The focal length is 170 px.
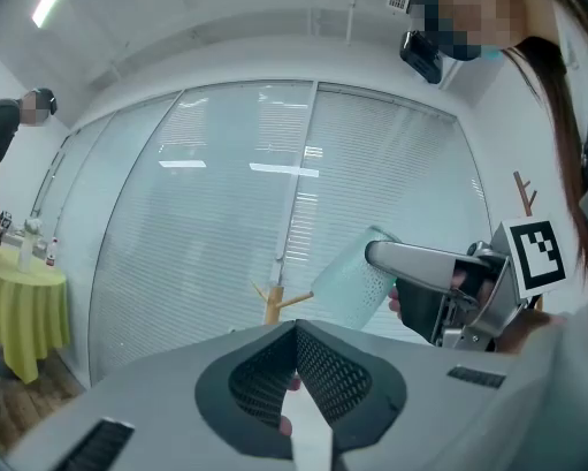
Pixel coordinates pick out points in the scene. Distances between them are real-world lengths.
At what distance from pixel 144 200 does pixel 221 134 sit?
22.54 inches

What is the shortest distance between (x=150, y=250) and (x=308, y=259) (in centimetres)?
75.8

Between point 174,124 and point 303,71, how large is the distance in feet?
3.240

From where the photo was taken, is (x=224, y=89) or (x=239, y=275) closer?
(x=239, y=275)

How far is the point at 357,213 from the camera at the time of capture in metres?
0.705

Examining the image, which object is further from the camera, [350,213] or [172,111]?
[172,111]

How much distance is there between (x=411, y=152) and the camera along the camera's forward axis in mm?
775

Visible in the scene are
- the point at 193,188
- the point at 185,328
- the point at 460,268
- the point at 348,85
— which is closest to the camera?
the point at 460,268

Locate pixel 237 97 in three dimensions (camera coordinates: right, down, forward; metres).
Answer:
(-0.390, -0.934, 0.965)

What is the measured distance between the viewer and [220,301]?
64.0 centimetres

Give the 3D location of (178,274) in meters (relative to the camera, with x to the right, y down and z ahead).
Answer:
(-0.500, 0.172, 0.676)

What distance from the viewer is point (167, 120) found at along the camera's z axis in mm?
968

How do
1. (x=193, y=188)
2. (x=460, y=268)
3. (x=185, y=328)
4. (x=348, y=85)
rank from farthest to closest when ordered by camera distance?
(x=348, y=85) > (x=193, y=188) > (x=185, y=328) > (x=460, y=268)

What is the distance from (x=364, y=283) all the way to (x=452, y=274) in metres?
0.079

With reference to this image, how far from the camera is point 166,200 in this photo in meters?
0.776

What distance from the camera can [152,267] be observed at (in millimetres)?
690

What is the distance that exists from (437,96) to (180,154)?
74.73 inches

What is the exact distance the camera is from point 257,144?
0.826 m

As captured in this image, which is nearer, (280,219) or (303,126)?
(280,219)

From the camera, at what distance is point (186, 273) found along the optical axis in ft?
2.215

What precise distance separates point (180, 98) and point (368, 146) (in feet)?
4.873

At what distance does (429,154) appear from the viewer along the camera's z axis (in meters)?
0.767

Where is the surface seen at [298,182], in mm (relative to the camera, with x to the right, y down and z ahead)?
(20, -237, 756)
